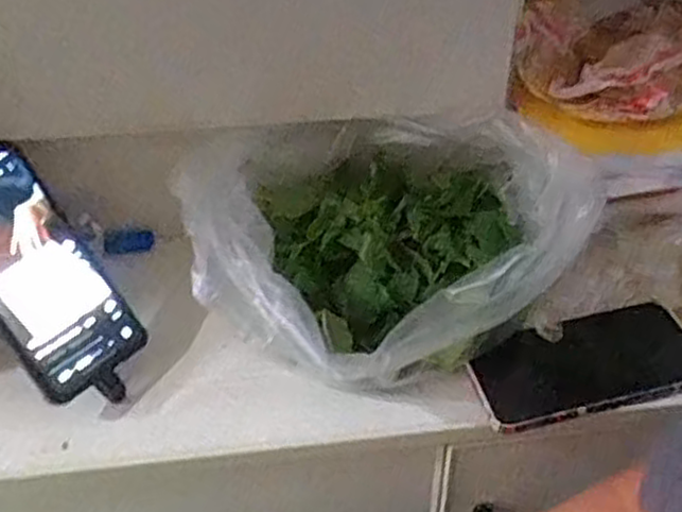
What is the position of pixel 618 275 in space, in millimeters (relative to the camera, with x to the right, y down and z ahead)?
(195, 14, 531)

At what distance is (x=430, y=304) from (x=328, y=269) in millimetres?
86

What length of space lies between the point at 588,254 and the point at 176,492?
319 millimetres

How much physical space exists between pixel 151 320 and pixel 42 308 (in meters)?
0.133

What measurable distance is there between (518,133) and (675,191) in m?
0.124

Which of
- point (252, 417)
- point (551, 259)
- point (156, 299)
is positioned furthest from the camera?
point (156, 299)

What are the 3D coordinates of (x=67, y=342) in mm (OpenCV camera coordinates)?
(-175, 55, 506)

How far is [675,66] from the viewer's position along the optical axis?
542 mm

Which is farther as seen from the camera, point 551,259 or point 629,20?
point 629,20

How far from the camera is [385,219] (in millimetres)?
548

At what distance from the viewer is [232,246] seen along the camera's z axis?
476mm

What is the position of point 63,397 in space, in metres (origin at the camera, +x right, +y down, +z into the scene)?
(-0.174, 0.089, 0.497)

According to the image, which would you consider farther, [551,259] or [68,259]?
[68,259]

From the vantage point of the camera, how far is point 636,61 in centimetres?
54.1

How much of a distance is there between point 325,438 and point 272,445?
3.4 centimetres

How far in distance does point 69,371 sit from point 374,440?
0.200 metres

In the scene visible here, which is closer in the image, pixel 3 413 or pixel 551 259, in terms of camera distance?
pixel 551 259

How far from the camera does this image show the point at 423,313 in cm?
46.4

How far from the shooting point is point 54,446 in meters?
0.503

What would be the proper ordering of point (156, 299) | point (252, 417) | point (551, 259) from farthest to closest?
point (156, 299), point (252, 417), point (551, 259)

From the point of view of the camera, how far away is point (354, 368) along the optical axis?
44.0cm

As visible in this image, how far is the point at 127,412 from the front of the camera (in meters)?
0.523

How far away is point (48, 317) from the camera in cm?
50.3
